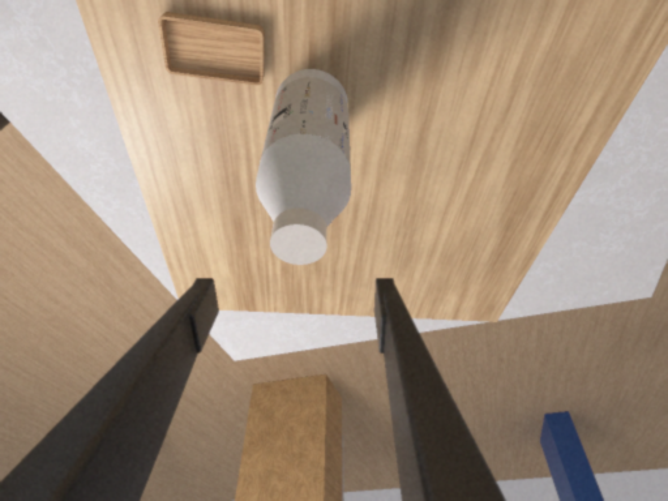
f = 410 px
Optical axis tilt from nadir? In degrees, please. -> 46°
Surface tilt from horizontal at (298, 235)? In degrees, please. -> 0°
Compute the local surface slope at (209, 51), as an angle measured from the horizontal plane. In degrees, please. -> 0°
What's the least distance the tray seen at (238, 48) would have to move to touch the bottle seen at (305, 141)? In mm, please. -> 13 mm
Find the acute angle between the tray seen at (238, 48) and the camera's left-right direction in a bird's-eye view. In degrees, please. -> 7°
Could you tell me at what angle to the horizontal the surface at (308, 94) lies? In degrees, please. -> 90°
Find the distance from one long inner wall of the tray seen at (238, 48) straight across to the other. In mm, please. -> 35 mm
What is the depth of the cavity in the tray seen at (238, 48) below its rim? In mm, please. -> 8 mm
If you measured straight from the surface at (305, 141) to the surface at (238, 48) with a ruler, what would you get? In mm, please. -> 115 mm
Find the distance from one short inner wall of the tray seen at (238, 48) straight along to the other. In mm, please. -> 66 mm
